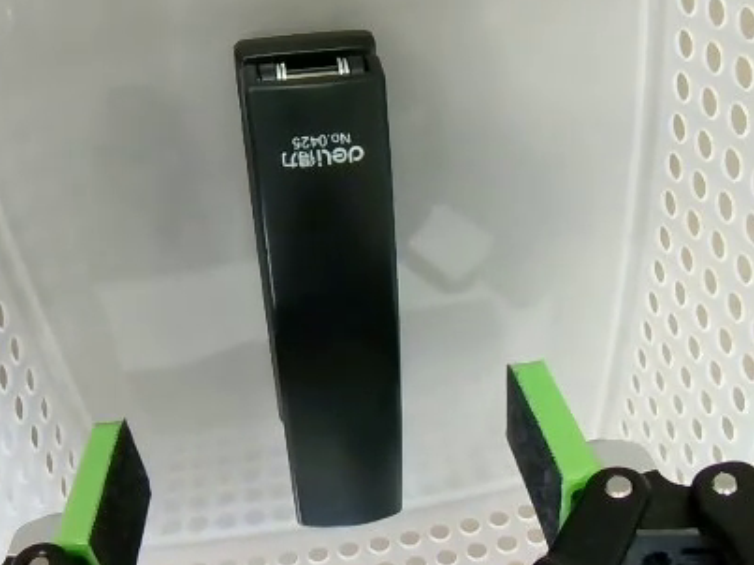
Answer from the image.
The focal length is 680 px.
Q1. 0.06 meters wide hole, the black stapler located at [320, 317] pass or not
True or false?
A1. true

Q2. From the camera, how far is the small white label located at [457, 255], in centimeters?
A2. 19 centimeters

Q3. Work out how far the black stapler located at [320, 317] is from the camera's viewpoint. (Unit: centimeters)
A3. 14 centimeters

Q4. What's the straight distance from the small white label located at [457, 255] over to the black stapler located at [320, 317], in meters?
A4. 0.07 meters

